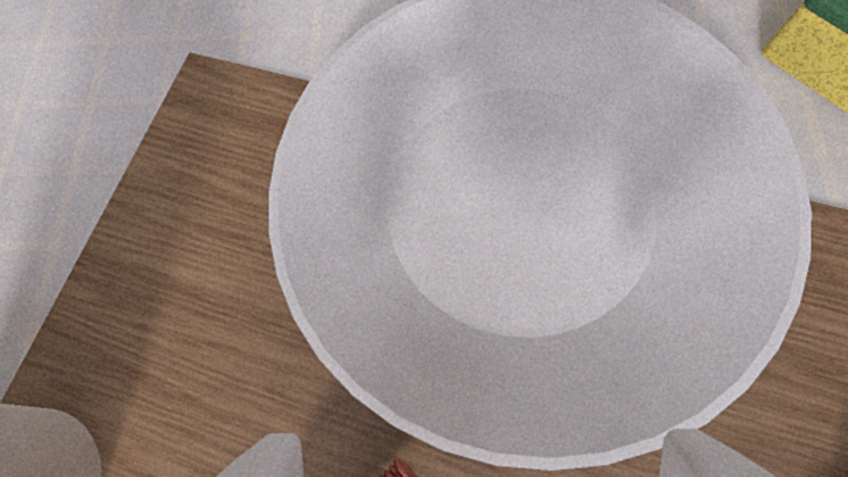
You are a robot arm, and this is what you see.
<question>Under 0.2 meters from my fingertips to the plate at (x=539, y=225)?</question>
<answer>Yes.</answer>
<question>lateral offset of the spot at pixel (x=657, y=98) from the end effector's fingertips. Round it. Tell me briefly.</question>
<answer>Maybe 0.07 meters to the right.</answer>
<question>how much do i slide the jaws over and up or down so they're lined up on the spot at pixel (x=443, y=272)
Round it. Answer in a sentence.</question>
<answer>It needs 0.01 meters to the left and 0.02 meters up.</answer>
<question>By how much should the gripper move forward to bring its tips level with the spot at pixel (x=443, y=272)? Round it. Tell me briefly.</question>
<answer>Close to 0.07 meters.</answer>
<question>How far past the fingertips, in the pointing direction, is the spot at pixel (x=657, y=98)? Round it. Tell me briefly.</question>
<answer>Roughly 0.09 meters.</answer>
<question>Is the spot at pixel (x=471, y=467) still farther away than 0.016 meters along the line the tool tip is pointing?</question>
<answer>Yes.</answer>
